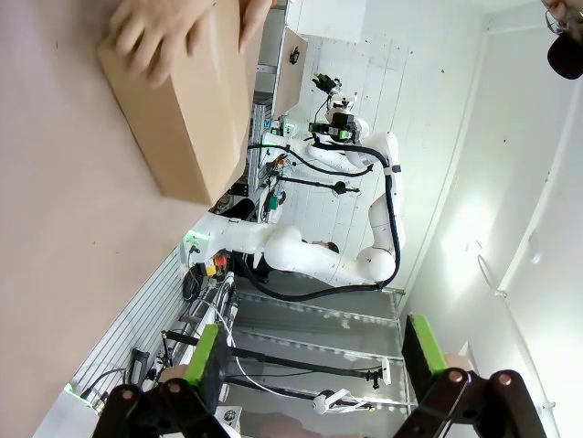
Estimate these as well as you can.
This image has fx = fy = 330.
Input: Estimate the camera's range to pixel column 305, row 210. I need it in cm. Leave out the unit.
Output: 398.9
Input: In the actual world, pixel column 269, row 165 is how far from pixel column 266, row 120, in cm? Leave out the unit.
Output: 41.3
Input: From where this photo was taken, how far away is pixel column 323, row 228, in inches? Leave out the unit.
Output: 159.6
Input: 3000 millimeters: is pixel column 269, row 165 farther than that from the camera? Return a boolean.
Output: False
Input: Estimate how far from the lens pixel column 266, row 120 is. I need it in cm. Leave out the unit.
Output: 197.5
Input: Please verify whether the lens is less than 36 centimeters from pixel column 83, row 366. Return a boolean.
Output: False
